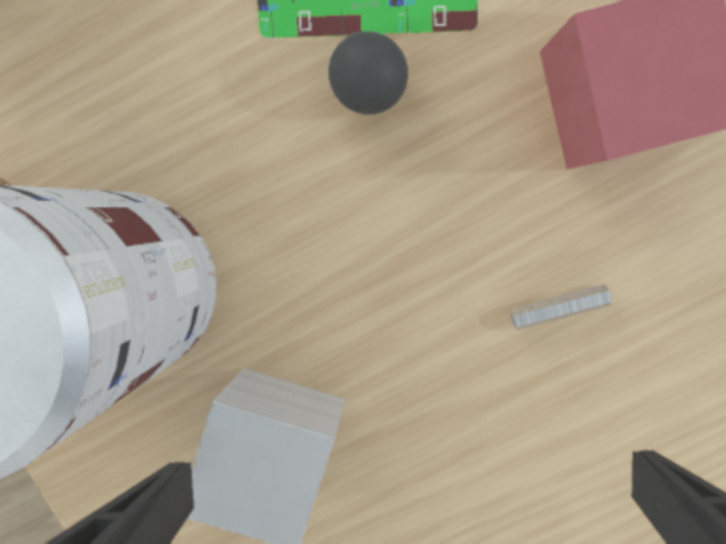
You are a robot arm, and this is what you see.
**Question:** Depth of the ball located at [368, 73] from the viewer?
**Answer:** 21.3 centimetres

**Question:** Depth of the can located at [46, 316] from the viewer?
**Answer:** 14.5 centimetres

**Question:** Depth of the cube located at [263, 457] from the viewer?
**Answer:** 21.5 centimetres

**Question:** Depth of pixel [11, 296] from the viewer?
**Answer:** 14.5 centimetres

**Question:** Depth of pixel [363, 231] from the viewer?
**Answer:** 24.9 centimetres

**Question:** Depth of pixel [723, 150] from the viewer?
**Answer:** 23.7 centimetres

